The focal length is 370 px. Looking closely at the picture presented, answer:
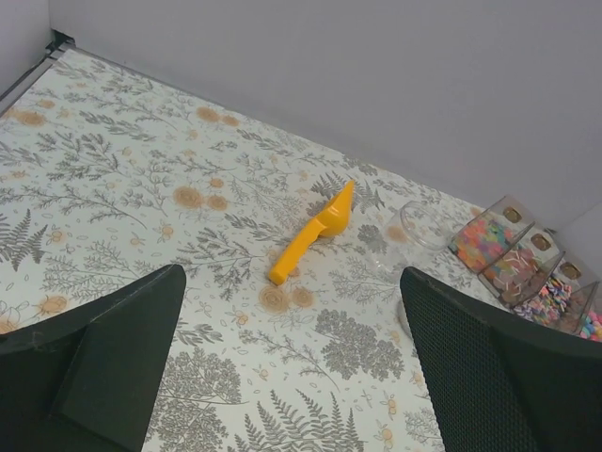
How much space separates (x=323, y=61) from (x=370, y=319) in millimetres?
437

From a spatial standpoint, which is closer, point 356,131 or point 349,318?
point 349,318

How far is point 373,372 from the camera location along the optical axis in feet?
1.493

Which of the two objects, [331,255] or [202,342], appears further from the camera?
[331,255]

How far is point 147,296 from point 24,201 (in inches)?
15.17

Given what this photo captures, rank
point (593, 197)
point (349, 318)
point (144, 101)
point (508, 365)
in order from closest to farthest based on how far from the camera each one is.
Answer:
point (508, 365)
point (349, 318)
point (144, 101)
point (593, 197)

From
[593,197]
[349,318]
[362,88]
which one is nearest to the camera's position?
[349,318]

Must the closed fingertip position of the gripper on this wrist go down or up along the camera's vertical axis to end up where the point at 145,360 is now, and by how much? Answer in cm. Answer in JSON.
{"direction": "down", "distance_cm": 2.3}

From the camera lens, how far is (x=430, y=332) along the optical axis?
117 mm

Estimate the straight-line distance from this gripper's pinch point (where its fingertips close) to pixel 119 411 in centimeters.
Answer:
7.5

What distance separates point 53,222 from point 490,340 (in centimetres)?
44.7

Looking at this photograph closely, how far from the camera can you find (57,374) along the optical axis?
0.072m

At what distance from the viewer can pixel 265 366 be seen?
40.2 centimetres

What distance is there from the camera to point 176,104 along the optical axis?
0.618 meters

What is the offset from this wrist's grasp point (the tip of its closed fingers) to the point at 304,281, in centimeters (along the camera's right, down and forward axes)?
(1.6, 5.1, 34.8)

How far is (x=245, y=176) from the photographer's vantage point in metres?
0.579

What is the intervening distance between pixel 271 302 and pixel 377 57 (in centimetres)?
45.4

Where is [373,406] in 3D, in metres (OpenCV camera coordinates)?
(0.093, 0.205, 0.426)

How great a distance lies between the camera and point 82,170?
18.06 inches

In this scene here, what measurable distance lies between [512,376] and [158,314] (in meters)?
0.103

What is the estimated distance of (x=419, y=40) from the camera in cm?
60.5

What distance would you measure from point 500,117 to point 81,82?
2.427ft

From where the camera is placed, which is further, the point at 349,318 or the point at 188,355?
the point at 349,318

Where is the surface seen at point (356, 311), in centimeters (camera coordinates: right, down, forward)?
(8.5, 11.1, 50.3)

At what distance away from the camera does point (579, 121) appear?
70.9 cm

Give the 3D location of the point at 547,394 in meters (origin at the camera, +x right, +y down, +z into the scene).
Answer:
(0.044, 0.028, 0.063)

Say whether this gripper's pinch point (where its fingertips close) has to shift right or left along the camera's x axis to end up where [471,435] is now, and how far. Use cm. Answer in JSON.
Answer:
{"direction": "right", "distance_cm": 4.6}
